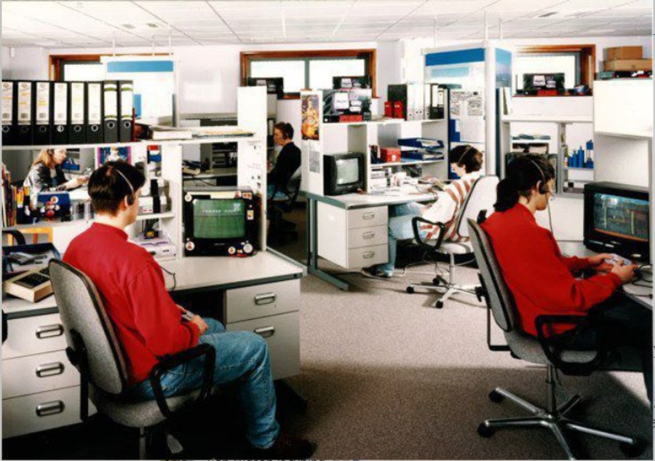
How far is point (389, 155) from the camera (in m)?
5.809
